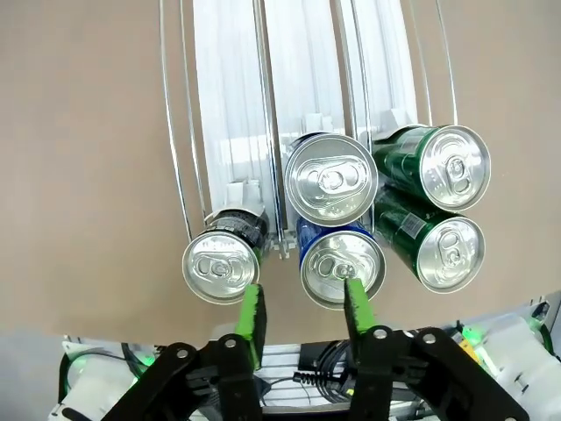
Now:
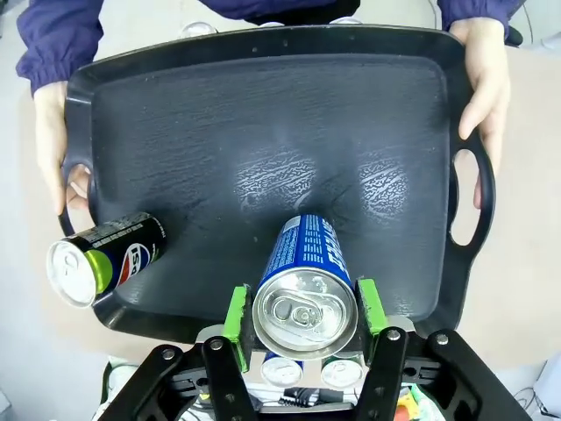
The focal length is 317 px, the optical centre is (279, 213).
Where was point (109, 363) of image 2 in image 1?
[65, 354]
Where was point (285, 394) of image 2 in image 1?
[302, 364]
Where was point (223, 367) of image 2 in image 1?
on the gripper
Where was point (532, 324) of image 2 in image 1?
out of view
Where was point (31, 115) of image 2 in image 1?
out of view
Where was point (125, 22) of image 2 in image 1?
out of view
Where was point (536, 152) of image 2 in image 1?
out of view
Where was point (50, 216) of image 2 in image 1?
out of view
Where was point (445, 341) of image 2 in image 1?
on the gripper
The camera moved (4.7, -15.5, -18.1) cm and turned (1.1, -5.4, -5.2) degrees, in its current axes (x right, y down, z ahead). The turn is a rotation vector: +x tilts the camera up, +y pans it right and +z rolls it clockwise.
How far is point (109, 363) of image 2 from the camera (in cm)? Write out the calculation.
Match in image 1: (65, 354)
Lens distortion: too large to triangulate
Depth ~ 76.6 cm
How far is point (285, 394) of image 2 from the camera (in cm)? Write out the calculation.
Match in image 1: (302, 364)
Lens distortion: too large to triangulate
Depth ~ 69.8 cm
